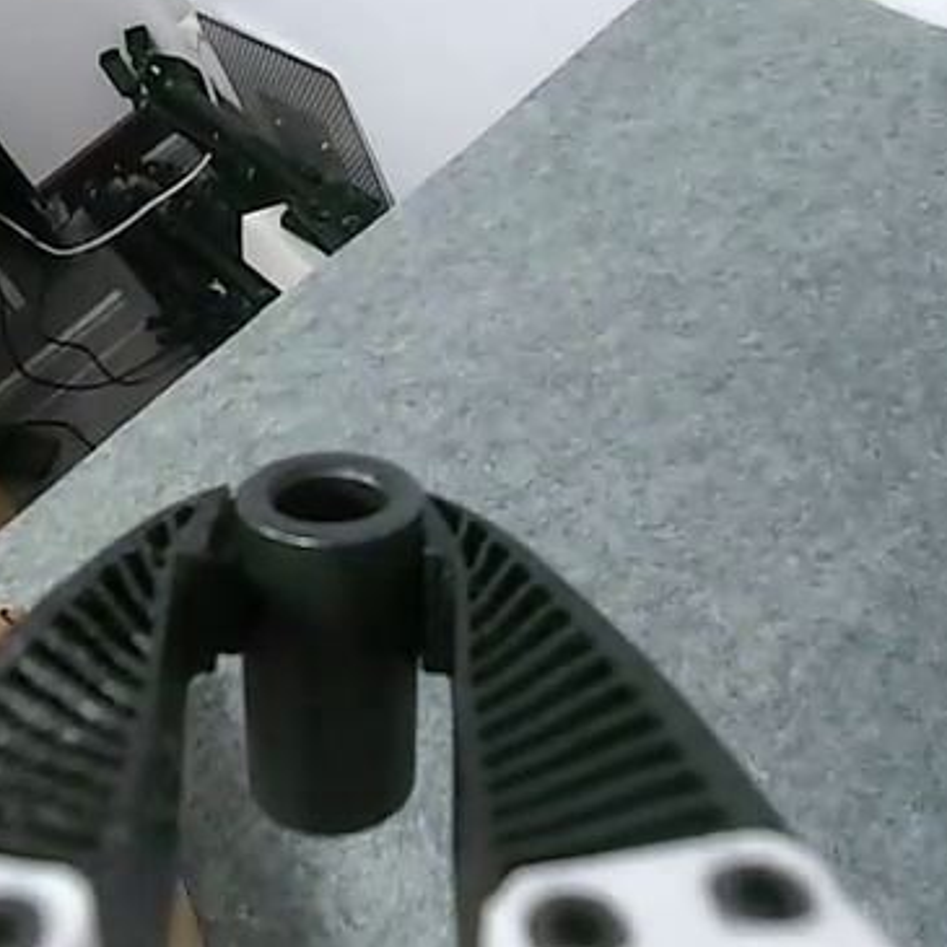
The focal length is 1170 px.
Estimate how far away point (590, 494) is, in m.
0.436
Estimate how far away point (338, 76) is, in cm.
102.8
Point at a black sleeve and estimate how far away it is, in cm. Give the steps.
Position in the image: (330, 649)
Edges: (243, 639), (424, 648)
Size in the image = sqrt((424 - 243)**2 + (648 - 639)**2) = 181 px
Actual size ~ 1.9 cm
Depth = focal length * actual size / size in the image = 1170 * 1.9 / 181 = 12.3 cm
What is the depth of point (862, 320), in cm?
43.4
